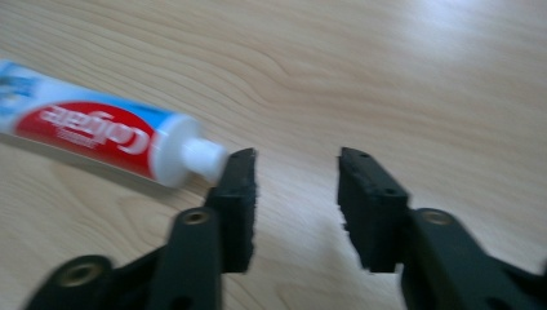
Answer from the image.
Find the depth of the spot at pixel (391, 221). Round it.
Answer: The depth of the spot at pixel (391, 221) is 7 centimetres.
The spot at pixel (306, 122) is how far from the camera? Round it.
Answer: The distance from the camera to the spot at pixel (306, 122) is 17 centimetres.
is the spot at pixel (296, 230) further away than 10 centimetres from cam
Answer yes or no.
Answer: Yes
Between the spot at pixel (467, 196) and the spot at pixel (348, 22), what's closest to the camera?
Answer: Of the spot at pixel (467, 196) and the spot at pixel (348, 22), the shallower in depth is the spot at pixel (467, 196).
If I drew a straight line from the spot at pixel (50, 208) to the spot at pixel (514, 215), how long would it be? Round it.
Answer: The Euclidean distance from the spot at pixel (50, 208) to the spot at pixel (514, 215) measures 25 centimetres.
How far away from the viewer does the spot at pixel (514, 215) sit? Round it.
Answer: The distance from the camera to the spot at pixel (514, 215) is 13 centimetres.
From the camera, how far is the spot at pixel (50, 208)? Round it.
Answer: From the lens, the spot at pixel (50, 208) is about 16 centimetres away.
